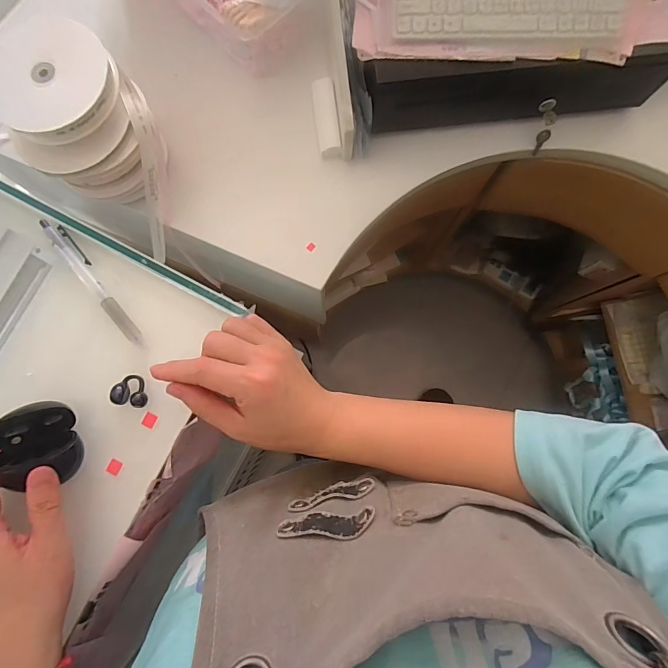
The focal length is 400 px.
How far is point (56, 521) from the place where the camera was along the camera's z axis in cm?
27.9

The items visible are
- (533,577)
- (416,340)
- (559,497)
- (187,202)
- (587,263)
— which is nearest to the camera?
(533,577)

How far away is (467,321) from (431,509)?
123.6cm

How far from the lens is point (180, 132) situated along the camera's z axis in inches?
23.92

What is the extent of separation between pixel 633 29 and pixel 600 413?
0.912 m

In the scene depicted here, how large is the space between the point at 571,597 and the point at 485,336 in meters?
1.292

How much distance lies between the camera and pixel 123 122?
48.5cm

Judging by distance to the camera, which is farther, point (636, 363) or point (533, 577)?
point (636, 363)

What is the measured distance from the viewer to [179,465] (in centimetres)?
33.7

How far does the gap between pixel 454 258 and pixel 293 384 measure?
1.077 meters

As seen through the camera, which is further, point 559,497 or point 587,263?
point 587,263

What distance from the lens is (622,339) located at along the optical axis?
3.498 ft

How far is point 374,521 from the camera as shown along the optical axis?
0.808 ft

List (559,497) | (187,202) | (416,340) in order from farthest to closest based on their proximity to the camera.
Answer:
(416,340), (187,202), (559,497)

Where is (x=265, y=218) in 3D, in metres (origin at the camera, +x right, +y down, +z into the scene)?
(-0.105, -0.175, 0.607)

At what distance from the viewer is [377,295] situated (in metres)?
1.422

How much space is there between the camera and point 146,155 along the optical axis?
0.516 meters

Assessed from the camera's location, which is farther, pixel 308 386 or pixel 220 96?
pixel 220 96

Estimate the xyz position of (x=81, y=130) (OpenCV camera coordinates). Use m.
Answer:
(-0.286, -0.230, 0.447)

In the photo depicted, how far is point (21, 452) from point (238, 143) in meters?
0.513

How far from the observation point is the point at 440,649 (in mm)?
179

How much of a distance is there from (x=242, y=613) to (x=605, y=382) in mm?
1187

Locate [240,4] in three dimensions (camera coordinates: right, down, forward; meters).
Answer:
(-0.127, -0.445, 0.545)
